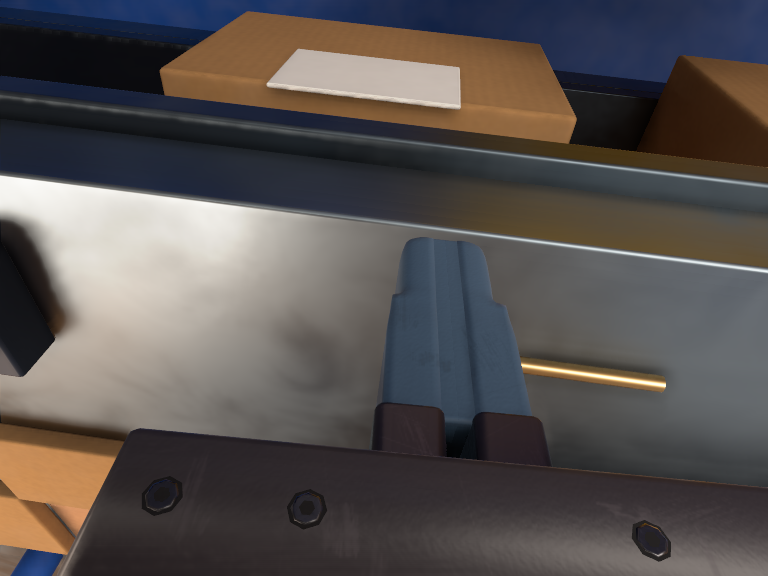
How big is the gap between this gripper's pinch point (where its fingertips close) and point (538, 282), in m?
0.062

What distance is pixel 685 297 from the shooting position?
0.563 feet

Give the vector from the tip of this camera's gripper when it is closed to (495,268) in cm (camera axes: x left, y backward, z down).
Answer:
(-2.7, -4.2, -0.9)

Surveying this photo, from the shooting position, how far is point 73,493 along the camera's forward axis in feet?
1.013

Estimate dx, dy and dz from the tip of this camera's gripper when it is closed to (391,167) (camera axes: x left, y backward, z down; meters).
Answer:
(0.010, -0.064, -0.051)

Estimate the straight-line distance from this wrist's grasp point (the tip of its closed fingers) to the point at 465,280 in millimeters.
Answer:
26

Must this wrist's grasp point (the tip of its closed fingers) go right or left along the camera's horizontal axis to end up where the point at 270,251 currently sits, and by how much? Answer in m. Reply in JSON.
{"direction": "left", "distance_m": 0.056}

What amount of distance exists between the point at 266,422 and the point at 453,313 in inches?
7.39

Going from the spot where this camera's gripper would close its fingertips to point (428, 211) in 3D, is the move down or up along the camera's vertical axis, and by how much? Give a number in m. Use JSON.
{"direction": "up", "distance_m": 0.029}

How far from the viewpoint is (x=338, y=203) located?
0.561ft

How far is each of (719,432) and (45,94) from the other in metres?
0.324

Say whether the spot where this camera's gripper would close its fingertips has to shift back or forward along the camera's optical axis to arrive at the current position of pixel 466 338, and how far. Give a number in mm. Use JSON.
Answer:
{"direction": "back", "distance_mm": 37}

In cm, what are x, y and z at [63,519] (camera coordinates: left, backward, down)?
(24.9, -37.3, 18.0)

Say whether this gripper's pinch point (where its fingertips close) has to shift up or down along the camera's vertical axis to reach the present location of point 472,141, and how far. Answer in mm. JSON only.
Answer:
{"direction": "up", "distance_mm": 60}

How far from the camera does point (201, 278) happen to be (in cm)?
19.3

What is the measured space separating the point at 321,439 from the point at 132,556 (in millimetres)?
214

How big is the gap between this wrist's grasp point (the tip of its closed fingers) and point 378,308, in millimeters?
64

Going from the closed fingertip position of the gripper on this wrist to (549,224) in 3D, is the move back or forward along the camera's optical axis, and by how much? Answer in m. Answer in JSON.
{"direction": "forward", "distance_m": 0.041}

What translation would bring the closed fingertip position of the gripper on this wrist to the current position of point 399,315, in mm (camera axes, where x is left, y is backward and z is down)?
(10, 35, 4)

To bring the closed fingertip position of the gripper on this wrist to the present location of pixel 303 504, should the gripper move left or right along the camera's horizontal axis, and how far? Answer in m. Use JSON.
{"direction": "left", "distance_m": 0.023}
